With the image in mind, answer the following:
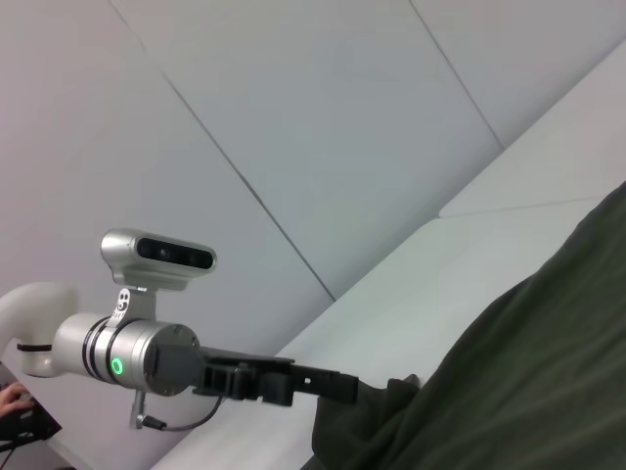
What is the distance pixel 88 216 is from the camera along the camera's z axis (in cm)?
83.3

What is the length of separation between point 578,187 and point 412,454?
1.244ft

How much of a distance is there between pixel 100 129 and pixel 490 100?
0.62 meters

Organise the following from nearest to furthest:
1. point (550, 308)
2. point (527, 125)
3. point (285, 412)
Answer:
point (550, 308) < point (285, 412) < point (527, 125)

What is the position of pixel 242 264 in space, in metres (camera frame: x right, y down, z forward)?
(-0.116, 0.040, 0.898)

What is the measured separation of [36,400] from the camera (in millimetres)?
816

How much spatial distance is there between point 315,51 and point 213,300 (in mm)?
410

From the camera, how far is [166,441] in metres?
0.86

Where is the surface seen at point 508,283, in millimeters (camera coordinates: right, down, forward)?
(181, 43, 568)

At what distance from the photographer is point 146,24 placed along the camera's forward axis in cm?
84.0

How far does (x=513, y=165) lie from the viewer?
0.87m

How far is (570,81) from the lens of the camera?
104.5 cm

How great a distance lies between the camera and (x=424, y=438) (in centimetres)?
42.5

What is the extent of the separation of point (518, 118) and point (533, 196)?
0.35m

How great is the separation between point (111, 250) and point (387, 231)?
551 millimetres

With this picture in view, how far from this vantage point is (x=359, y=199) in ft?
3.10

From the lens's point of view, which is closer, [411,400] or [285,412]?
[411,400]

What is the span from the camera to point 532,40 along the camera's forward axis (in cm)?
102.1

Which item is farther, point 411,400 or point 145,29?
point 145,29

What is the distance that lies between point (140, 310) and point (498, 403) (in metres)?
0.30

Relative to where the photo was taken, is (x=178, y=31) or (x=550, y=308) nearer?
(x=550, y=308)

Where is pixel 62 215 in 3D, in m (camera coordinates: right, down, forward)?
(-0.353, -0.031, 0.823)

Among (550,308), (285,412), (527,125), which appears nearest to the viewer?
(550,308)
